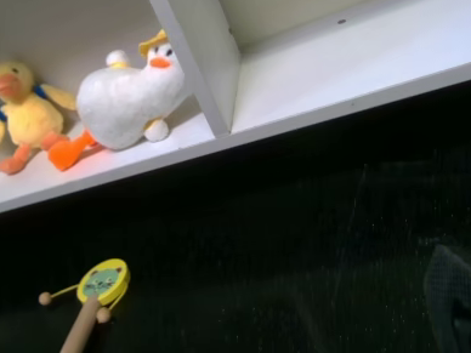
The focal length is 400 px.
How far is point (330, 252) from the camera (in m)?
0.29
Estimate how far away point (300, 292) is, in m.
0.27
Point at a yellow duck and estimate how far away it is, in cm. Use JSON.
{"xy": [23, 112], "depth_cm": 46.7}
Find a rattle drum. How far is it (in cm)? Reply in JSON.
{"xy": [96, 283], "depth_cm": 36.0}
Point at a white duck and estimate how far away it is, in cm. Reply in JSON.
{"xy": [125, 98], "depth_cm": 34.7}
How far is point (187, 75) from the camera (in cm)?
29.4
